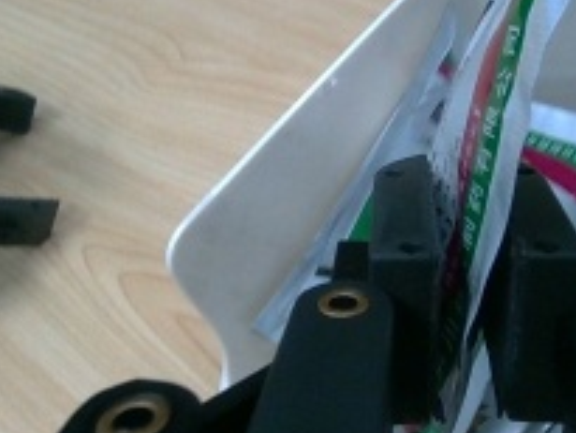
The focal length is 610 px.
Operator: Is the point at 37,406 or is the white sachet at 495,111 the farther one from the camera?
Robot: the point at 37,406
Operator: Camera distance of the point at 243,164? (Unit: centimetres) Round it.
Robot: 14 centimetres
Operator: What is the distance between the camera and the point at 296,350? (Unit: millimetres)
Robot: 66 millimetres
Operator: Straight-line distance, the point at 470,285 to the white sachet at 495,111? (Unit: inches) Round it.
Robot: 1 inch
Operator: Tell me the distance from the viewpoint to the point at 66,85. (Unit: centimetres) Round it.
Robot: 38 centimetres
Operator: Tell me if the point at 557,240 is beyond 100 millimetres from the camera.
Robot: no
